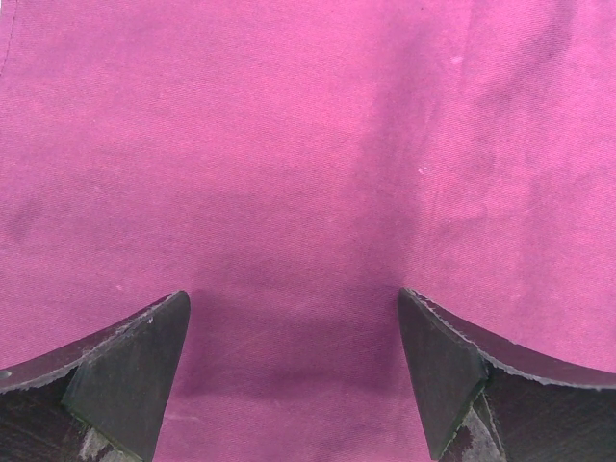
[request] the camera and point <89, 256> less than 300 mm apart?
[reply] Yes.
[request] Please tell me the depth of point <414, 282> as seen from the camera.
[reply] 166 mm.
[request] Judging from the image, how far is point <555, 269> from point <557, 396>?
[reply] 138 mm.
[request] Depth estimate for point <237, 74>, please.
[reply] 166 mm.
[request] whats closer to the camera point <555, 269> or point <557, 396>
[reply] Point <557, 396>.
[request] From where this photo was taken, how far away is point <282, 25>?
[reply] 168 mm.
